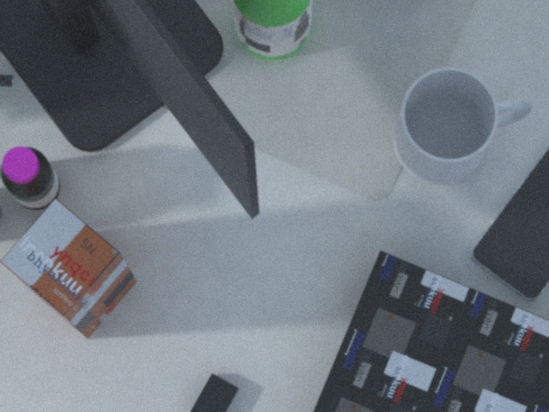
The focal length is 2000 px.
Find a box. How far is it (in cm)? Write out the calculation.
Pixel: (70, 268)
Endpoints: (43, 301), (99, 235)
Apparent span = √((99 - 43)² + (301 - 235)²) = 87 px
Physical span ≈ 6.9 cm
Distance from the camera = focal length × physical span / apparent span = 2000 × 6.9 / 87 = 158.6 cm
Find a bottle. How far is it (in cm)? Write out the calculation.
Pixel: (29, 178)
Endpoints: (10, 193), (48, 162)
Apparent span = √((48 - 10)² + (193 - 162)²) = 49 px
Physical span ≈ 4.2 cm
Distance from the camera = focal length × physical span / apparent span = 2000 × 4.2 / 49 = 171.4 cm
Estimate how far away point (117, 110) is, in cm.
181.2
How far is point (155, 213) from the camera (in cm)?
180.9
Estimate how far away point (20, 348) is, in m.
1.79
